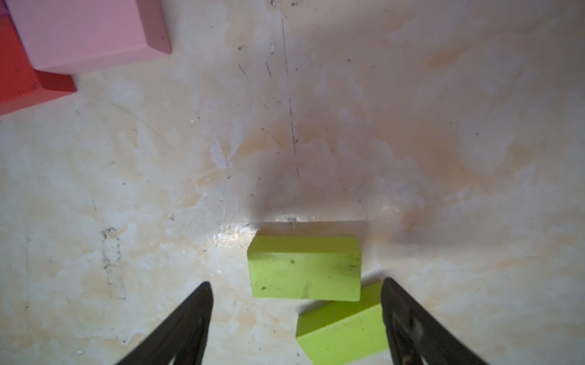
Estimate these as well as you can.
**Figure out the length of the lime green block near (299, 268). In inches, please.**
roughly 2.4 inches

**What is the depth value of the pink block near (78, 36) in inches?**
roughly 3.6 inches

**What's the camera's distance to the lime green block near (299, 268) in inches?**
roughly 4.4 inches

